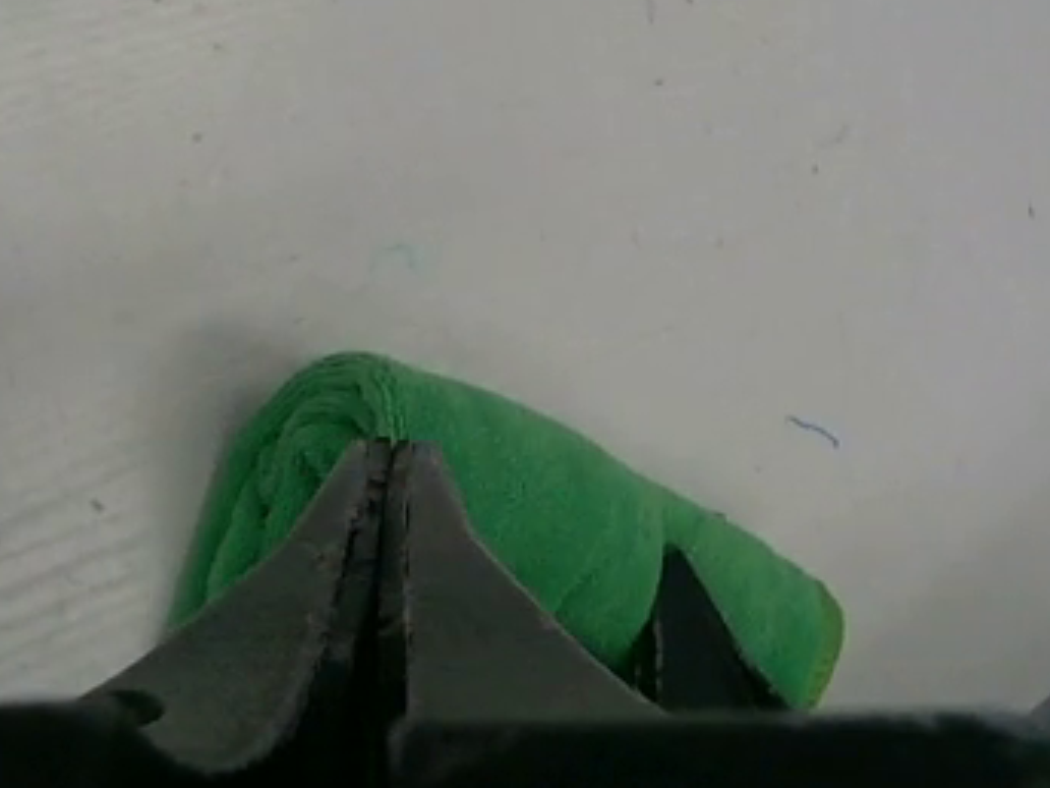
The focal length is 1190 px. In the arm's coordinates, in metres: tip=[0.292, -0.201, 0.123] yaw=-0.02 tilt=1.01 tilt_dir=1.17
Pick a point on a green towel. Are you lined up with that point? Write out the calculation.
Green towel: at (560, 511)
Going straight down, the gripper lands at: (132, 401)
Gap right in the image ≈ 0.078 m
Gap up in the image ≈ -0.022 m
Image right, in the arm's axes = (cos(yaw), sin(yaw)) = (cos(-0.02), sin(-0.02)) = (1.000, -0.020)
Image up, in the arm's axes = (-sin(yaw), cos(yaw)) = (0.020, 1.000)
Move = gap right × image right + gap up × image up = 0.078 × (1.000, -0.020) + (-0.022) × (0.020, 1.000) = (0.078, -0.024) m
Goal = tip + move = (0.292, -0.201) + (0.078, -0.024) = (0.370, -0.225) m
Distance to move = √(0.078² + (-0.024)²) = 0.082 m
Lined up (within 0.02 m)? 0.082 ≥ 0.02, so no
